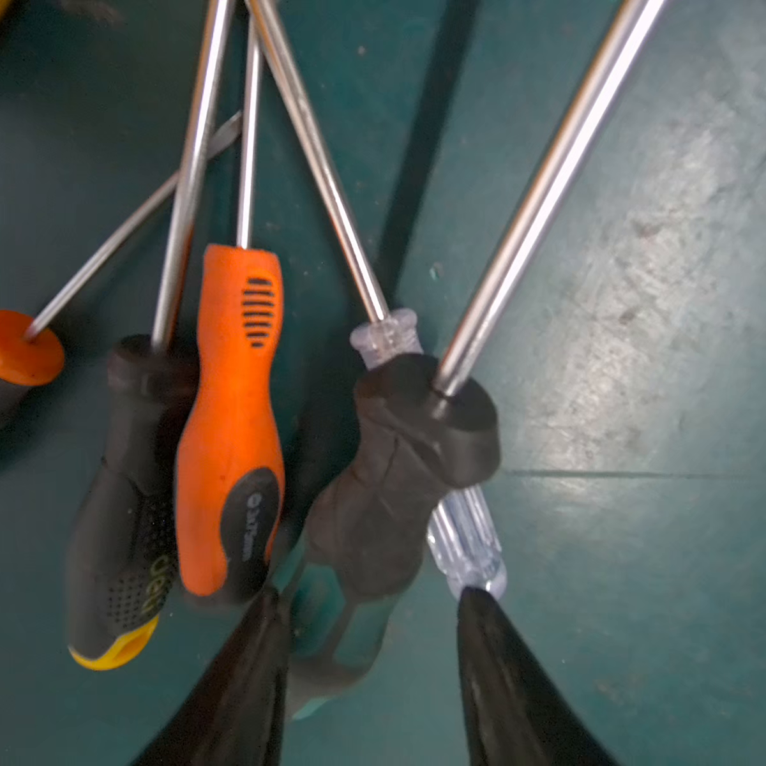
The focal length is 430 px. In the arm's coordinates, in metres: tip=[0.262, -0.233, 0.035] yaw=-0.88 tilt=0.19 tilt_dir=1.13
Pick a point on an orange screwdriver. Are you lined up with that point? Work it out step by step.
Orange screwdriver: pixel (227, 464)
Where the gripper would land: (379, 617)
Offset right in the picture ≈ -0.034 m
Offset up in the picture ≈ 0.031 m
Picture right, in the arm's axes = (cos(yaw), sin(yaw)) = (cos(-0.88), sin(-0.88)) = (0.637, -0.771)
Picture up, in the arm's axes = (-sin(yaw), cos(yaw)) = (0.771, 0.637)
Move = offset right × picture right + offset up × picture up = -0.034 × (0.637, -0.771) + 0.031 × (0.771, 0.637) = (0.002, 0.046) m
New position = tip + move = (0.262, -0.233) + (0.002, 0.046) = (0.264, -0.187) m
Length of the move = √(0.002² + 0.046²) = 0.046 m
Lined up (within 0.02 m)? 0.046 ≥ 0.02, so no
